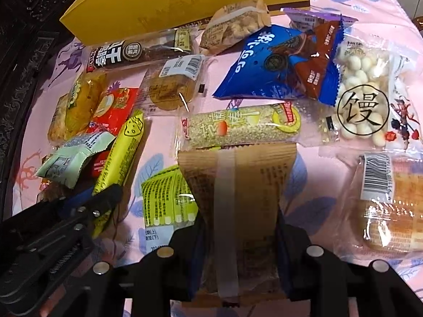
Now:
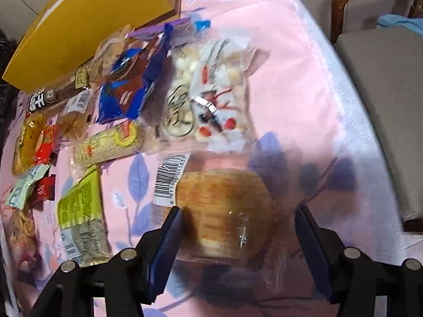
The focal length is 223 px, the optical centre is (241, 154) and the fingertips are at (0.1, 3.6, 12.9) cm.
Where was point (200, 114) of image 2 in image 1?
[394, 119]
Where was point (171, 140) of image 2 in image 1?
[343, 137]
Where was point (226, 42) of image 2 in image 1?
[407, 59]
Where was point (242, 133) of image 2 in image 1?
[420, 145]
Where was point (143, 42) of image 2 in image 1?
[294, 22]
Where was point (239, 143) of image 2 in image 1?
[416, 153]
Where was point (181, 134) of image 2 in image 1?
[364, 133]
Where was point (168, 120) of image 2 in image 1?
[349, 116]
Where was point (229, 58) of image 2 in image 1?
[402, 73]
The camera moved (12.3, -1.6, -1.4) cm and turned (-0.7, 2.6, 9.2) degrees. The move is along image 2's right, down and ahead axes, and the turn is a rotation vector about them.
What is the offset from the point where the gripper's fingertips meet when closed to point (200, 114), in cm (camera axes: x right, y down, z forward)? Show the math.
Match in image 1: (394, 119)
Lens distortion: too large to triangulate
Estimated depth ≈ 14.5 cm
Right of the camera = (x - centre x) · depth / focal length = (200 - 241) · 14.5 / 223 = -2.7 cm
Down from the camera = (y - centre y) · depth / focal length = (114 - 154) · 14.5 / 223 = -2.6 cm
Offset = (right, down, depth) - fingertips = (-2.7, -2.6, 14.5) - (0.1, 3.6, 12.9) = (-2.8, -6.2, 1.6) cm
If I closed now, would that point be between the fingertips? no
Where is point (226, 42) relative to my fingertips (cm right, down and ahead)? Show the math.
Match in image 1: (407, 59)
Lens distortion: too large to triangulate
Estimated depth ≈ 14.7 cm
Right of the camera ≈ -1.1 cm
Down from the camera ≈ -8.2 cm
Offset = (right, down, depth) - fingertips = (-1.1, -8.2, 14.7) - (0.1, 3.6, 12.9) = (-1.2, -11.8, 1.8) cm
If I closed now, would that point be between the fingertips? no
